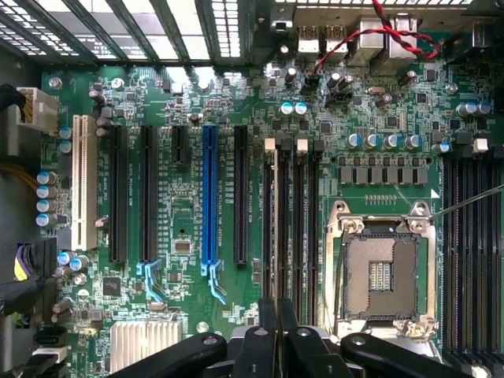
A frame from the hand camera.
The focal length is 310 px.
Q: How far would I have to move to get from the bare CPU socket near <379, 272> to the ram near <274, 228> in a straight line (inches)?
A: approximately 3.1 inches
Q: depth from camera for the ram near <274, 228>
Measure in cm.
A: approximately 20.9 centimeters
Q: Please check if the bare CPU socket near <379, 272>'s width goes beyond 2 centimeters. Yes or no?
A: yes
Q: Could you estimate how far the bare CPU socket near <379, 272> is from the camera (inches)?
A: approximately 8.3 inches
